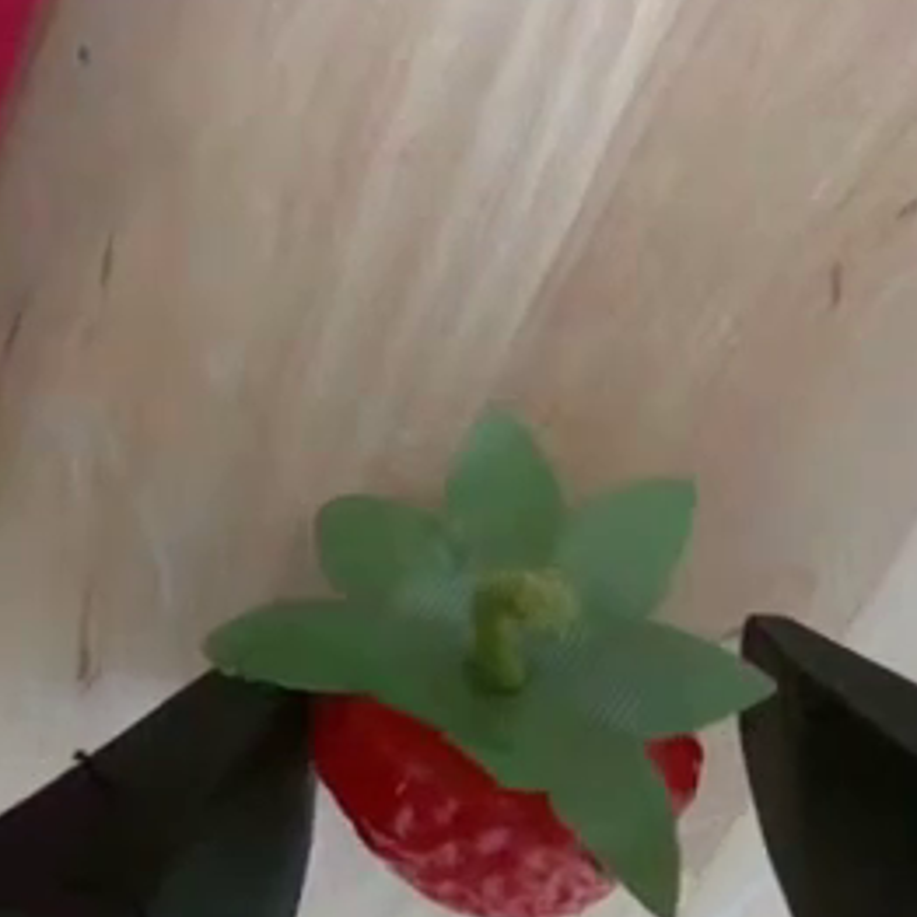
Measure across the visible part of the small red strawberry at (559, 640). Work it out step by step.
Physical size ≈ 4.5 cm
Endpoints: (377, 851), (691, 489)
Size in the image = √((691 - 377)² + (851 - 489)²) = 479 px
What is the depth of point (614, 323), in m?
0.104
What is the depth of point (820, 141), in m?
0.102
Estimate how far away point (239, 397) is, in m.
0.104
